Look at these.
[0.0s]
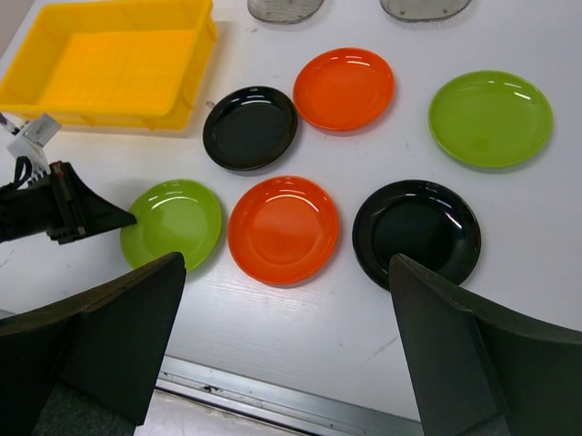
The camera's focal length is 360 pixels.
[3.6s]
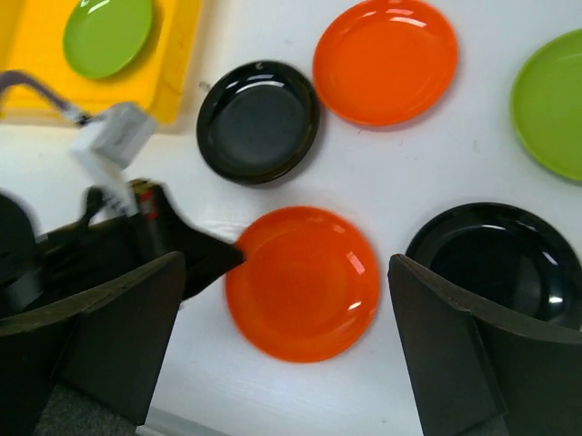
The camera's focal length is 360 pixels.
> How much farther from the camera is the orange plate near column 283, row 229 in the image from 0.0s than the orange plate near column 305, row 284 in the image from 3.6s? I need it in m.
0.116 meters
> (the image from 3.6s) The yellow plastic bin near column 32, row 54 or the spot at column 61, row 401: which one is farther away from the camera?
the yellow plastic bin near column 32, row 54
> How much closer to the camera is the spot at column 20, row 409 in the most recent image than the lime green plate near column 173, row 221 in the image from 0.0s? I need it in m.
0.458 meters
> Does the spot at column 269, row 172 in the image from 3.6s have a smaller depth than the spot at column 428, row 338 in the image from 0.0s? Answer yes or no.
no
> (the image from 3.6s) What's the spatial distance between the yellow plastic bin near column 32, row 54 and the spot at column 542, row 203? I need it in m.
0.719 meters
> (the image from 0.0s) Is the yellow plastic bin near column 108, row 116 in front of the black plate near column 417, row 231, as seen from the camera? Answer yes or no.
no
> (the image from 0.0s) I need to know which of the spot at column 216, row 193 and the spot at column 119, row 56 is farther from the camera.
the spot at column 119, row 56
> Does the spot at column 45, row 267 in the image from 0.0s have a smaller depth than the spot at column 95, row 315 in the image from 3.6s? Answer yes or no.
no
